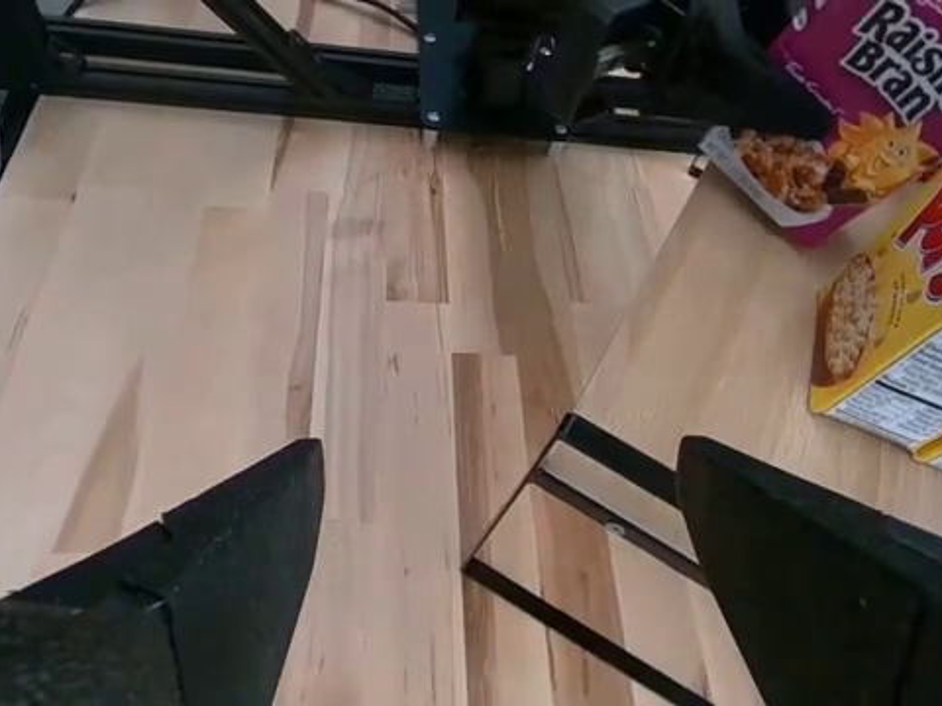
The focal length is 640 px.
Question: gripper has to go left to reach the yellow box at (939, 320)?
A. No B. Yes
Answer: A.

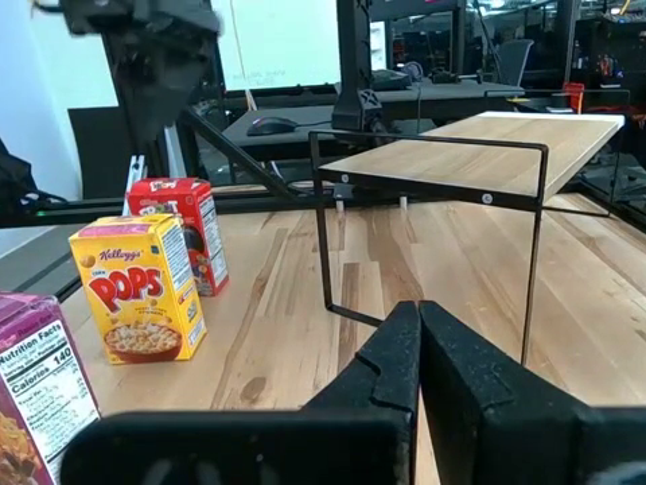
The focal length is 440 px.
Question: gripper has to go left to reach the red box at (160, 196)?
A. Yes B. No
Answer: A.

